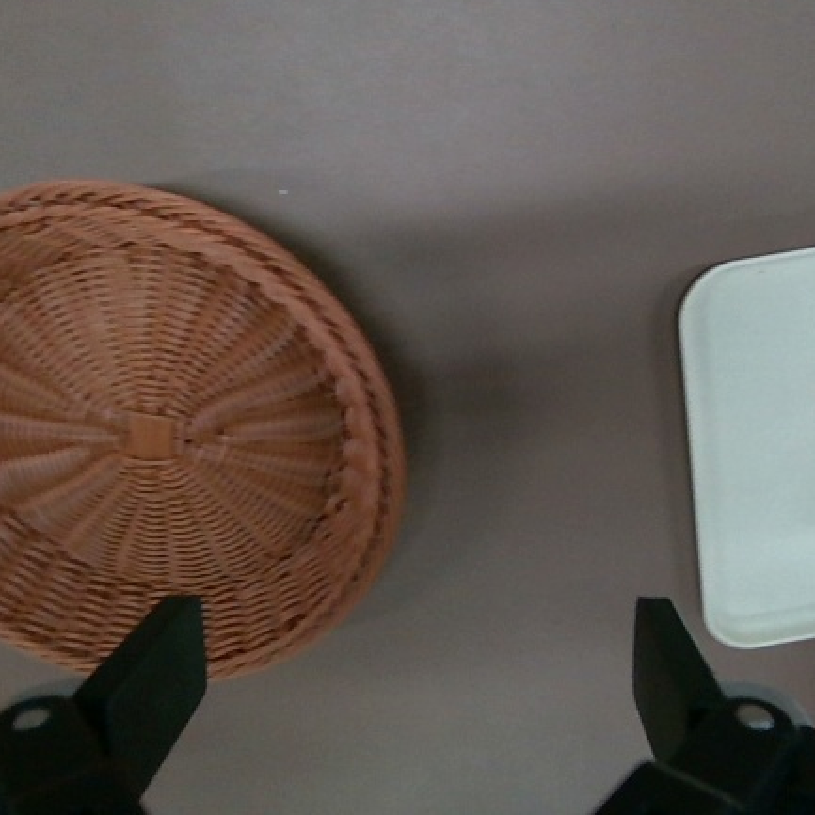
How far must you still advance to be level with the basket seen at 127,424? 26.4 cm
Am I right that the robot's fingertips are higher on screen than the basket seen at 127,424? no
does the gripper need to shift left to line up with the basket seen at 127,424 yes
